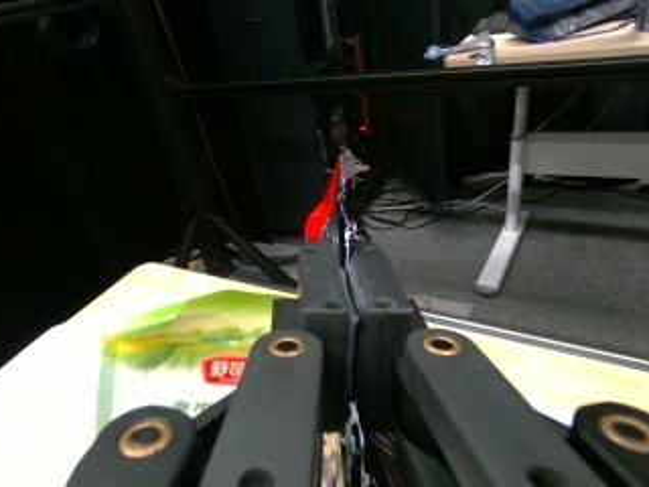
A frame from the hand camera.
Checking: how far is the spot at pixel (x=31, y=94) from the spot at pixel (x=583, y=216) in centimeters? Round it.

186 cm.

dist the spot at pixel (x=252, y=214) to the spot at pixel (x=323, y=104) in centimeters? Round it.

53 cm.

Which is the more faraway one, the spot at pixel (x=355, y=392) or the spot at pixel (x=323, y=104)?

The spot at pixel (x=323, y=104).

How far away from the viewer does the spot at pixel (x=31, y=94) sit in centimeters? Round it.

108 cm.

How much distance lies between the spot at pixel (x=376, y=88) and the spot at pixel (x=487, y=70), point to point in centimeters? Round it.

24 cm.

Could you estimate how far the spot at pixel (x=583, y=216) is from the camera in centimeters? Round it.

172 cm.

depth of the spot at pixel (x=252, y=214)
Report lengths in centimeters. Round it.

172 cm.

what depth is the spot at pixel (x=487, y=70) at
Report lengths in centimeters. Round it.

91 cm.

